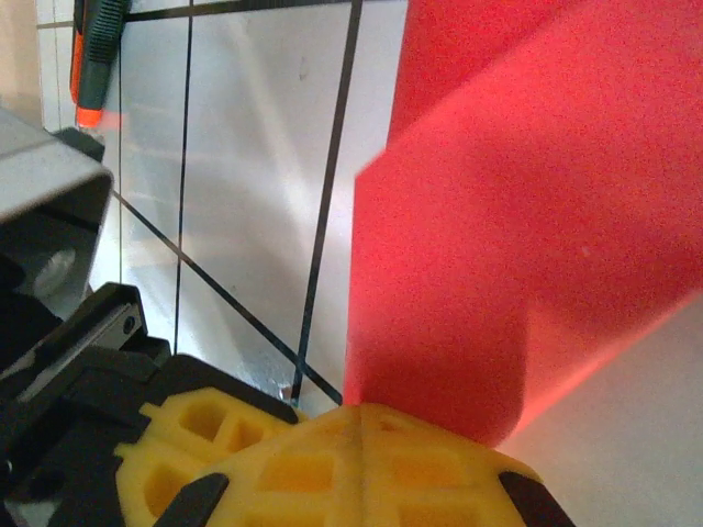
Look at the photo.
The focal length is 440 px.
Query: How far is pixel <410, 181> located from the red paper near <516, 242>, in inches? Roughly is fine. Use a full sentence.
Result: A straight line from pixel <410, 181> to the red paper near <516, 242> would be 1 inch long.
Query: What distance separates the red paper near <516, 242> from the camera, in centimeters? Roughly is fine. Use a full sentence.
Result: The distance from the camera to the red paper near <516, 242> is 7 centimeters.
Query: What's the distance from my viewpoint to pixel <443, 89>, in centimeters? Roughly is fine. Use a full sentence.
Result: The depth of pixel <443, 89> is 8 centimeters.
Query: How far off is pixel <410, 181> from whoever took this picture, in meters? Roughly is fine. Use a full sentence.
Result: Pixel <410, 181> has a depth from the camera of 0.09 meters.
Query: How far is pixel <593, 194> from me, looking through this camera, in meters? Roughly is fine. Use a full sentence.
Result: Pixel <593, 194> is at a depth of 0.07 meters.
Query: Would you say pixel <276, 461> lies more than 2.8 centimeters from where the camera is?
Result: yes
